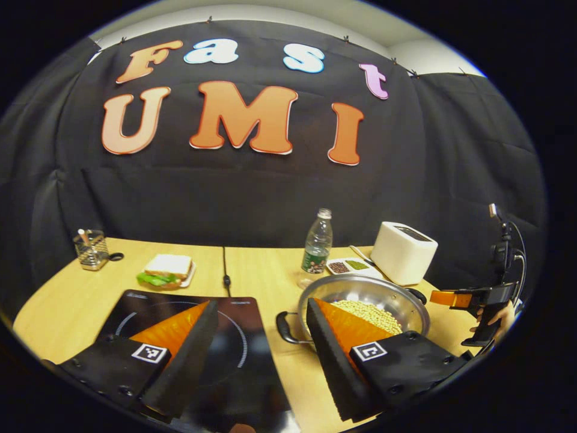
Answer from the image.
Q1. Depth reading at the black induction cooktop seen at (233,336), in centimeters?
A1. 24.1 cm

Q2. Depth reading at the steel pot seen at (353,287), in centimeters?
A2. 36.9 cm

Q3. Depth reading at pixel (175,323), in centimeters?
A3. 9.0 cm

Q4. Depth reading at the plate seen at (188,279), in centimeters?
A4. 40.9 cm

Q5. Depth reading at pixel (148,189), in centimeters?
A5. 55.0 cm

Q6. Depth reading at pixel (303,106), in centimeters?
A6. 59.2 cm

Q7. Does pixel (318,335) or pixel (178,172) sit farther from the camera?
A7. pixel (178,172)

